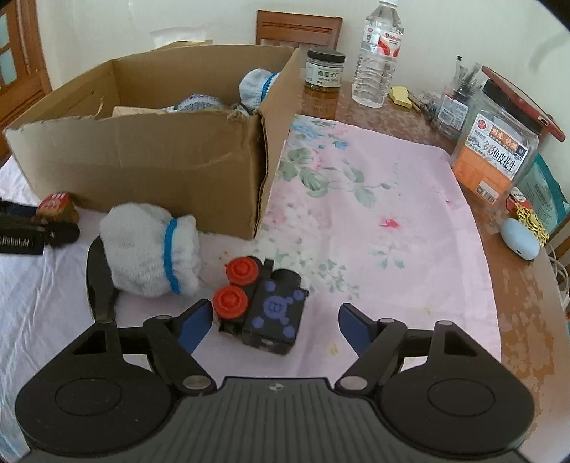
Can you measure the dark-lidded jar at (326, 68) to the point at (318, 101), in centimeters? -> About 7.6 centimeters.
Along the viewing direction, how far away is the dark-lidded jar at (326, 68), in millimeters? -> 389 millimeters, roughly.
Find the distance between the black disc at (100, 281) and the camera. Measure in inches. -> It's 6.3 inches away.
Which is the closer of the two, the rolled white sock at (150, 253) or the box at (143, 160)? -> The nearer one is the rolled white sock.
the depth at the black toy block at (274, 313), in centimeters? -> Roughly 13.5 centimeters.
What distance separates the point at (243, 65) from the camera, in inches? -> Approximately 10.8 inches.
